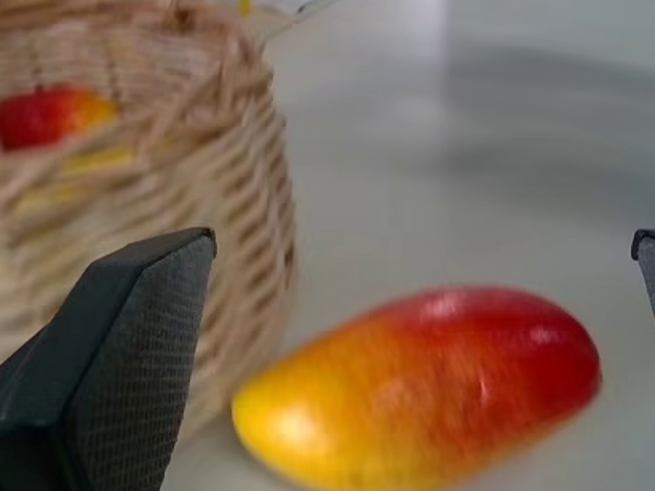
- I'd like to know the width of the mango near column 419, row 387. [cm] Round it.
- Around 5 cm across.
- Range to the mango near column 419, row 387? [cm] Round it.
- I'd estimate 17 cm.
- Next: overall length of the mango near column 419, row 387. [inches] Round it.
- I make the mango near column 419, row 387 about 4 in.
